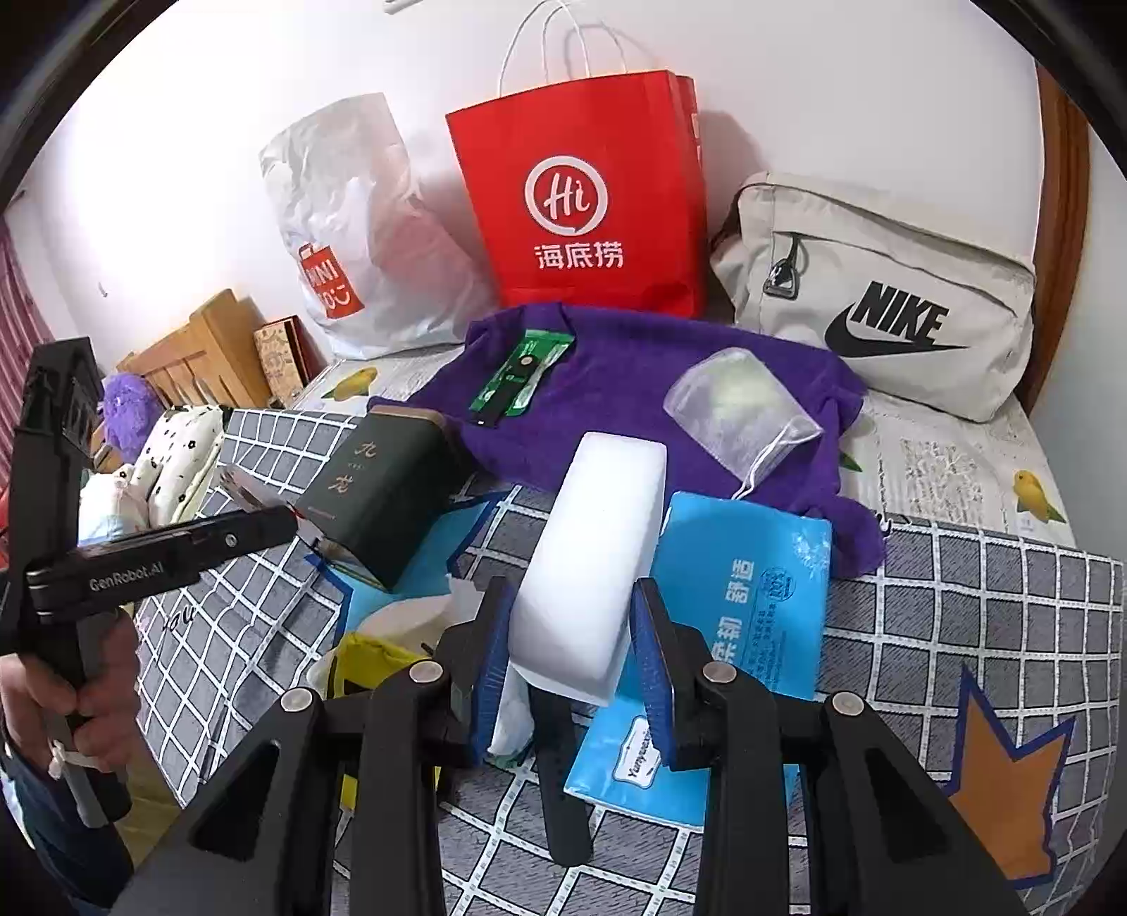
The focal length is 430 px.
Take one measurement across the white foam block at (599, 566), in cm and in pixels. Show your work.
Actual size ≈ 3.0 cm
Opposite edges: (535, 548), (637, 577)
Size in pixels = √((637 − 535)² + (577 − 548)²) = 106 px
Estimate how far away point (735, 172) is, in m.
0.377
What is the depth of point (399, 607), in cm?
22.5
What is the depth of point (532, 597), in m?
0.116
